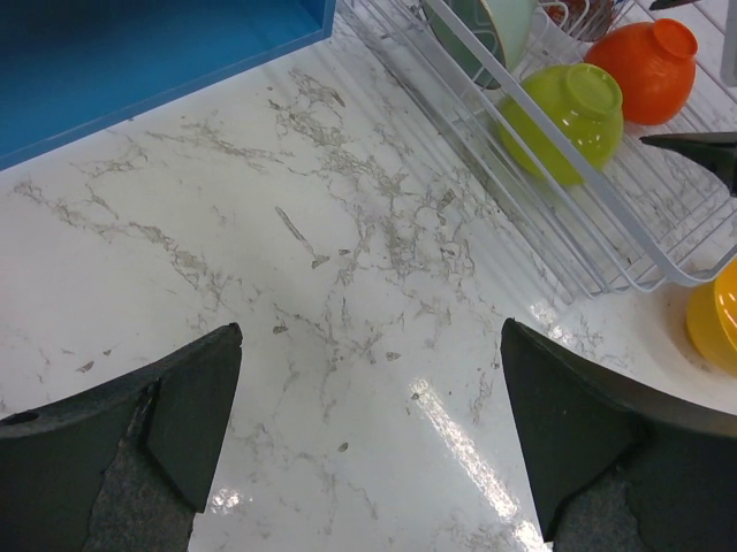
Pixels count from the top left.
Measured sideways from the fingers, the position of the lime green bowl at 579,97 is 0.16 meters to the right.
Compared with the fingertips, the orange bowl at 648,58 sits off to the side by 0.26 meters to the right.
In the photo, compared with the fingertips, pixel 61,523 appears lower.
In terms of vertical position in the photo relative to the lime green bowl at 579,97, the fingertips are further down.
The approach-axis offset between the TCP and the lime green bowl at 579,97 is 0.25 meters.
